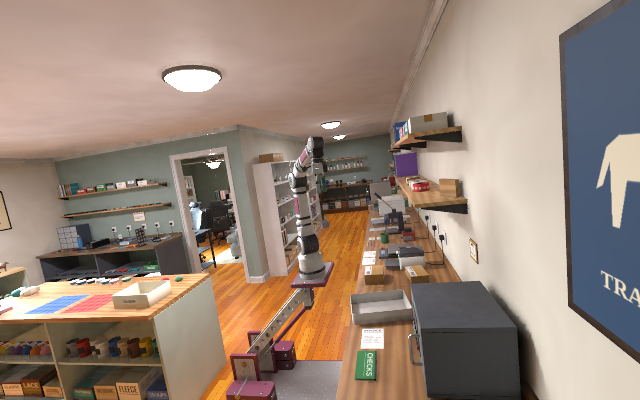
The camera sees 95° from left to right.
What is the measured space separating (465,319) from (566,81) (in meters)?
0.74

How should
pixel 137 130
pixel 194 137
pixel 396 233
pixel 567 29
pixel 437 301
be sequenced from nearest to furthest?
pixel 567 29, pixel 437 301, pixel 396 233, pixel 137 130, pixel 194 137

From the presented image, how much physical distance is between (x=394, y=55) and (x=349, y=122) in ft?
11.76

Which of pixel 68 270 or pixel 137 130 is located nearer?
pixel 137 130

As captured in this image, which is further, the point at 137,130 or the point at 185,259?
the point at 185,259

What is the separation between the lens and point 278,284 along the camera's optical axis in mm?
4324

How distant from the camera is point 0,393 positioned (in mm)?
2427

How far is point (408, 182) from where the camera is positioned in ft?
7.29

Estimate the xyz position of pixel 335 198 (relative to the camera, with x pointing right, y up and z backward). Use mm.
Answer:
(506, 49, -9530)

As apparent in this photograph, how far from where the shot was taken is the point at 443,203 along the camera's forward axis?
139.6cm

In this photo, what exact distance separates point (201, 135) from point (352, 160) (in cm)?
610.0

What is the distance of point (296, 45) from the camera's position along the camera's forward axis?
5.679 ft

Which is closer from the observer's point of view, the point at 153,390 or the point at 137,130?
the point at 153,390

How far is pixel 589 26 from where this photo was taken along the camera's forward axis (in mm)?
484

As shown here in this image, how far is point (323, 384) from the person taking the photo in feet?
6.33

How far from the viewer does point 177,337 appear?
2125 millimetres

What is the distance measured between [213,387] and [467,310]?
2.26 m

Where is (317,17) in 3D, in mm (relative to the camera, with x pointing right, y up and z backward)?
(-12, 896, -1434)

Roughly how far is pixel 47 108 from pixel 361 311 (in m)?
2.76

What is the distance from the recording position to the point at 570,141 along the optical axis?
0.56 m

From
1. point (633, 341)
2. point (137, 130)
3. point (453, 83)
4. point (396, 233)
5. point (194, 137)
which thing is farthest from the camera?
point (194, 137)

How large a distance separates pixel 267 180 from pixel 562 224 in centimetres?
404.4

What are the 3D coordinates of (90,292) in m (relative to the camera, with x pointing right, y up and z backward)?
(-1.968, -0.793, -2.504)
